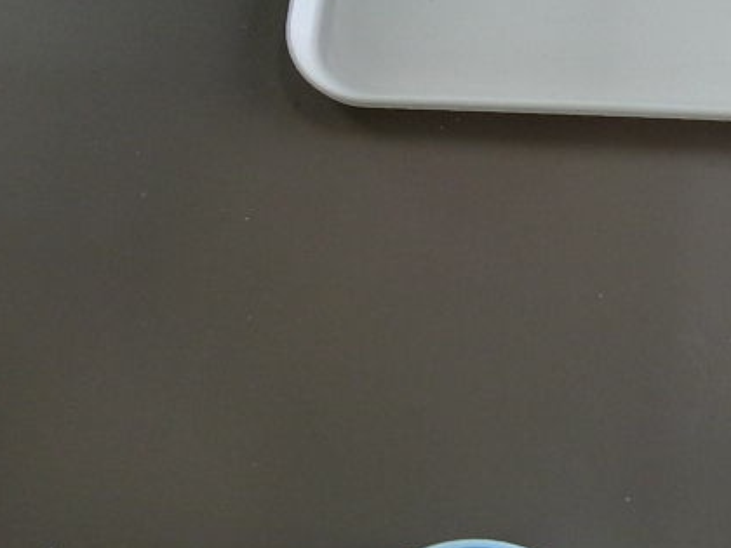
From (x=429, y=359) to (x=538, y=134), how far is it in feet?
0.31

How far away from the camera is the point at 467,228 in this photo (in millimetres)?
297

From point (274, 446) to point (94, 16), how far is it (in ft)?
0.66

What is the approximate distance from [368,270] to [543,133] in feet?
0.28

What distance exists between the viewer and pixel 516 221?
293mm

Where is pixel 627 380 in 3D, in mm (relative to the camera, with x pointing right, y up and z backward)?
(90, -37, -273)

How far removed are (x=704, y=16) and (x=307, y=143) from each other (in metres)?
0.16

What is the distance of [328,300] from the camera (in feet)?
0.99

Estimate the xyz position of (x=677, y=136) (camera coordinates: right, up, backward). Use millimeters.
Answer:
(115, 51, -288)

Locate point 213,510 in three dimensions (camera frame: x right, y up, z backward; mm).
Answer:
(-53, -83, -293)

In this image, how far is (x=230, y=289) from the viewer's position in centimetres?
31.0

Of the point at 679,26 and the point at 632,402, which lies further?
the point at 679,26

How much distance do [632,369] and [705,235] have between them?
0.06 metres

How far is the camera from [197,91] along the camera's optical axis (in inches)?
13.09

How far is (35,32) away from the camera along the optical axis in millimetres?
355

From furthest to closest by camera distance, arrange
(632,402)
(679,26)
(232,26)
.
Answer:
1. (232,26)
2. (679,26)
3. (632,402)

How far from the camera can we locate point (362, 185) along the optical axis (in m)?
0.31

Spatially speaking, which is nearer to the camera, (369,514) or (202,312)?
(369,514)

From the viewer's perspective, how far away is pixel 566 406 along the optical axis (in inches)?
10.86

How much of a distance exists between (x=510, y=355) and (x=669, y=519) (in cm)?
7.4

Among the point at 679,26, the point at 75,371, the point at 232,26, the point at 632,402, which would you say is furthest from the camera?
the point at 232,26

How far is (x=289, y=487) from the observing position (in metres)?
0.29

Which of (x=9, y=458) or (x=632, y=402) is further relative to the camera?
(x=9, y=458)
